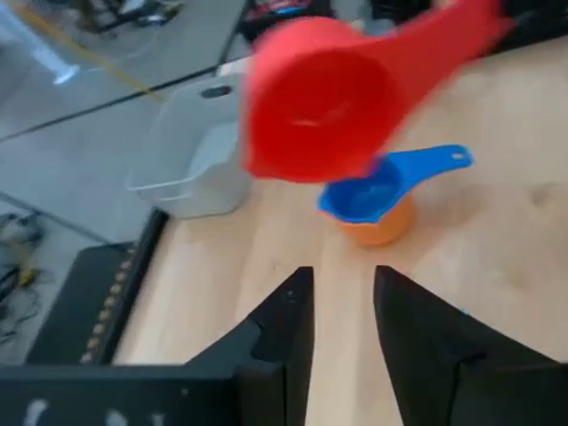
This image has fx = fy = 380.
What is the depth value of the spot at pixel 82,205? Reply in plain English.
Looks like 8.4 feet.

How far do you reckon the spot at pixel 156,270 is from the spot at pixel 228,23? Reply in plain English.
9.8 feet

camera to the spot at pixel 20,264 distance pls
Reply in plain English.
Somewhere near 8.2 feet.

